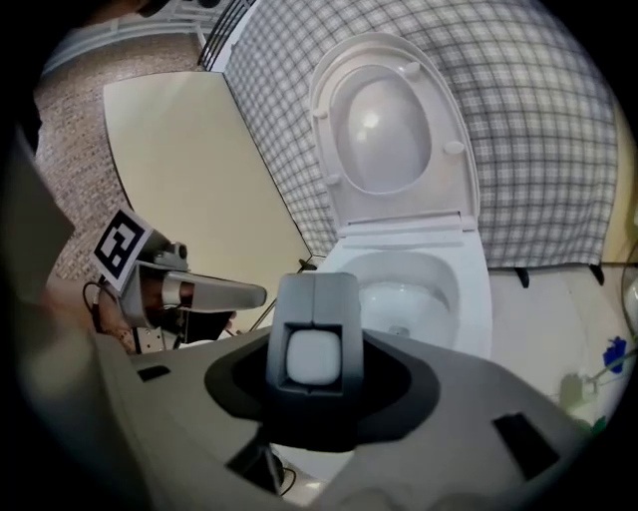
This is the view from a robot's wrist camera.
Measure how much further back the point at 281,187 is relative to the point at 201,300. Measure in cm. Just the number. 93
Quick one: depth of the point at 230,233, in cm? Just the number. 84
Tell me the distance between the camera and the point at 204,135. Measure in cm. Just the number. 66
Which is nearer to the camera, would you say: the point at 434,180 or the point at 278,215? point at 434,180
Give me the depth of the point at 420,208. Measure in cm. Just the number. 31
